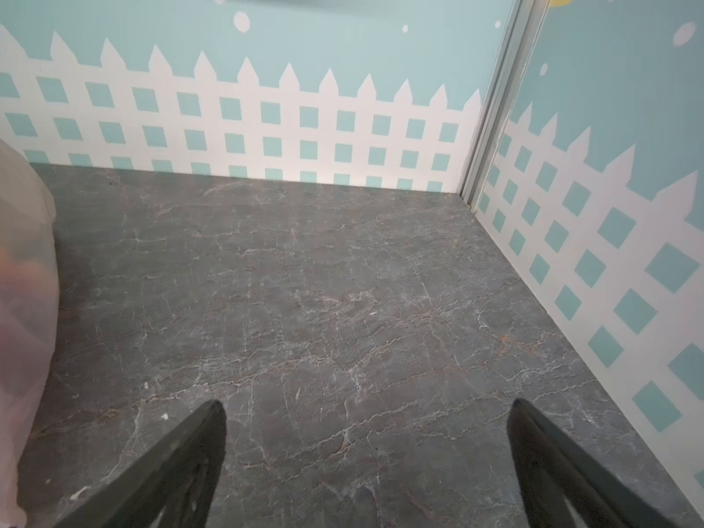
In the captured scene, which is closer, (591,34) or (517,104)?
(591,34)

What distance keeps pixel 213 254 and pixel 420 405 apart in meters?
0.258

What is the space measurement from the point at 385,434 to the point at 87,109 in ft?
1.916

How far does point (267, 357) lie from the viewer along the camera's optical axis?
9.68 inches

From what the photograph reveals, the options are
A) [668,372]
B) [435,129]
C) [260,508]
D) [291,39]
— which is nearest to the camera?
[260,508]

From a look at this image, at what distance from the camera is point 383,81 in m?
0.451

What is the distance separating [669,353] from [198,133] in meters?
0.629

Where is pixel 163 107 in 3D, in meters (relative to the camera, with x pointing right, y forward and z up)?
(-0.287, 0.458, 0.224)

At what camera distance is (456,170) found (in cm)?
54.1

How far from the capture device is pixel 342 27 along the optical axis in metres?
0.412

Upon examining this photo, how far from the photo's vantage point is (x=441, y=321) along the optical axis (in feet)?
0.956

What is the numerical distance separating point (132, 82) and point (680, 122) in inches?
25.35

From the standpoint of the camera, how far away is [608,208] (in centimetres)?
29.3

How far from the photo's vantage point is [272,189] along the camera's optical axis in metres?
0.462

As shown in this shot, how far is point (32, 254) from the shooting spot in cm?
23.1

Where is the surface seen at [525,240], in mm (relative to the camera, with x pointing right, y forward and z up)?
(254, 421, 33)

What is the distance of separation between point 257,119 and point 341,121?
134 millimetres

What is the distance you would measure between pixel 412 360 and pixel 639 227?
0.798 feet

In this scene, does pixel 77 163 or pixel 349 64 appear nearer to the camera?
pixel 349 64

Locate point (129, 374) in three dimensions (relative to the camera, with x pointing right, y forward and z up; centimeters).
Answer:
(-16.2, 22.7, -7.5)

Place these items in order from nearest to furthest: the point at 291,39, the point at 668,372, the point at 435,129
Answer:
the point at 668,372 < the point at 291,39 < the point at 435,129

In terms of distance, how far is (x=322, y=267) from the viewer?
33.6 centimetres

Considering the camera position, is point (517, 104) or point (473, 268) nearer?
point (473, 268)
